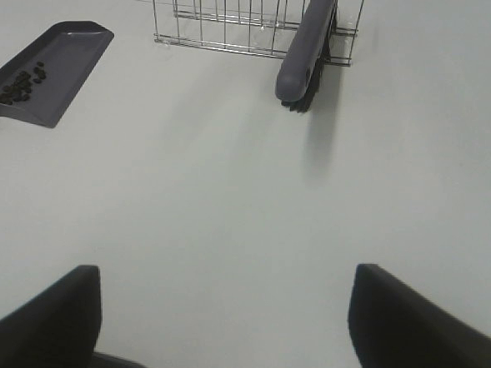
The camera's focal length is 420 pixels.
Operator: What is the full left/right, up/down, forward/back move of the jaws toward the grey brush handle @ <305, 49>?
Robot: 0.084 m right; 0.051 m up; 0.322 m forward
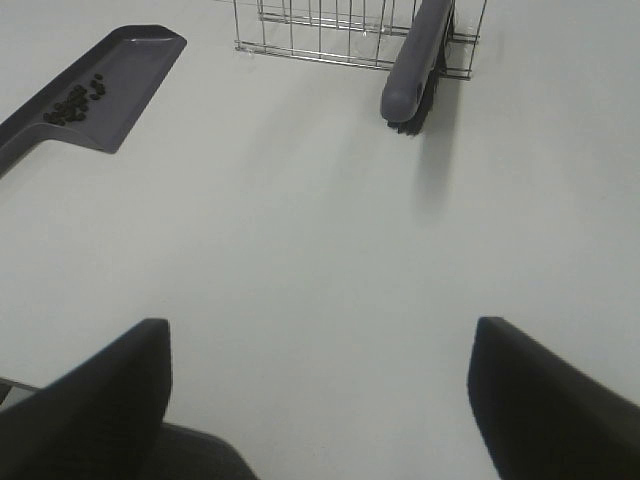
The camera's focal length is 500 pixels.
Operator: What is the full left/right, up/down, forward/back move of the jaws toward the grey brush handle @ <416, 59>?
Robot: 0.084 m right; 0.051 m up; 0.322 m forward
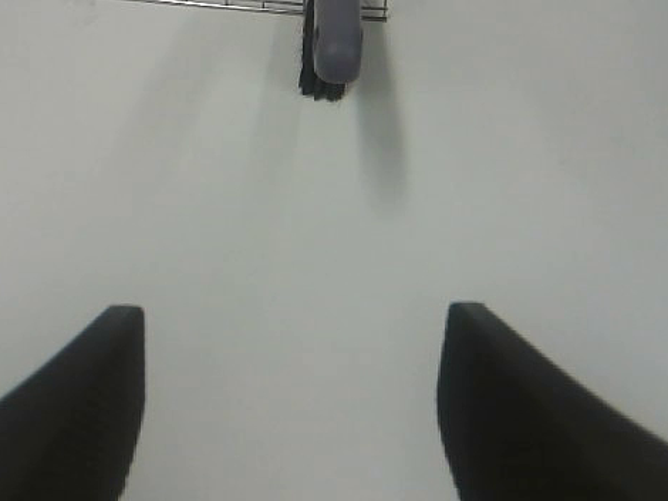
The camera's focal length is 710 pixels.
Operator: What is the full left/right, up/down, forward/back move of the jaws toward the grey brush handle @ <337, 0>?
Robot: 0.033 m right; 0.016 m up; 0.318 m forward
